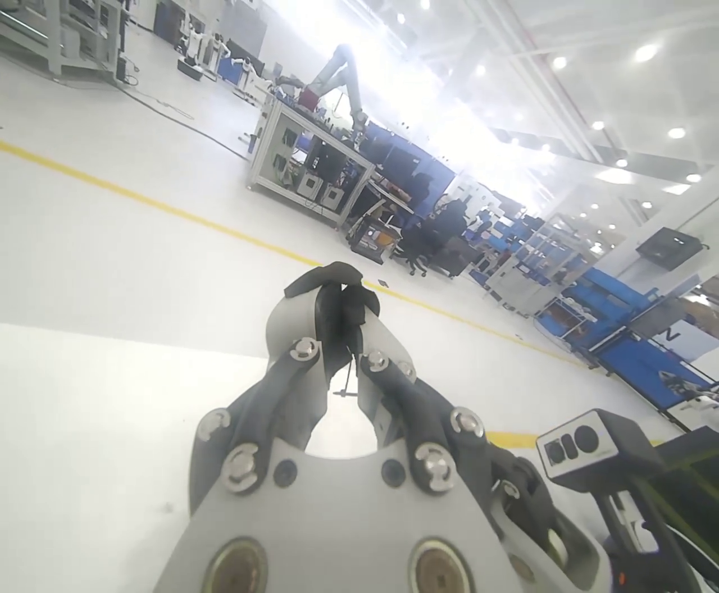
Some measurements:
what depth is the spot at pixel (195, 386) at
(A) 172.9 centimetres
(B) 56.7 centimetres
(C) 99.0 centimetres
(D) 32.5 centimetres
(D) 32.5 centimetres
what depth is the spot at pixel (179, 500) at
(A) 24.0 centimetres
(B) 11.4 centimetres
(A) 24.0 centimetres
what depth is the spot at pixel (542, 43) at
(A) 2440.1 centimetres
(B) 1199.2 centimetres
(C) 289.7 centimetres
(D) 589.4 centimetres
(D) 589.4 centimetres
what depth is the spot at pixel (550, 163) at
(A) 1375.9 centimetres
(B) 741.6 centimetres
(B) 741.6 centimetres
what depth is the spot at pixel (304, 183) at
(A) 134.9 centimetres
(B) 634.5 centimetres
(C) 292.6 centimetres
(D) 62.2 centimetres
(C) 292.6 centimetres
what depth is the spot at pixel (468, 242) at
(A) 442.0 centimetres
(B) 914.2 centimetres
(A) 442.0 centimetres
